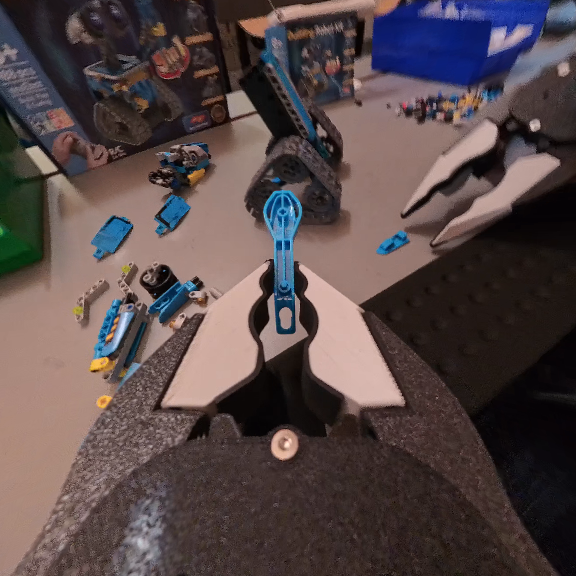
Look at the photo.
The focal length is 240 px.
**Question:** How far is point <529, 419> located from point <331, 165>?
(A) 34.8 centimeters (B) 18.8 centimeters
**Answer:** A

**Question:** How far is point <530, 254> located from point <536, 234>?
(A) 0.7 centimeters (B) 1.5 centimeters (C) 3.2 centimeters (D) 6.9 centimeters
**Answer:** C

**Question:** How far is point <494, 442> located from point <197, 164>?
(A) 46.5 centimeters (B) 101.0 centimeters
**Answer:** A

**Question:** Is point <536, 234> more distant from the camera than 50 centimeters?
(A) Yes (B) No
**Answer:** B

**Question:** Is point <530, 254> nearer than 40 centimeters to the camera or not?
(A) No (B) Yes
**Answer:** B

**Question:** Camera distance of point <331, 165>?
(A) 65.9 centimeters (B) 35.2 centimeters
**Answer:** B

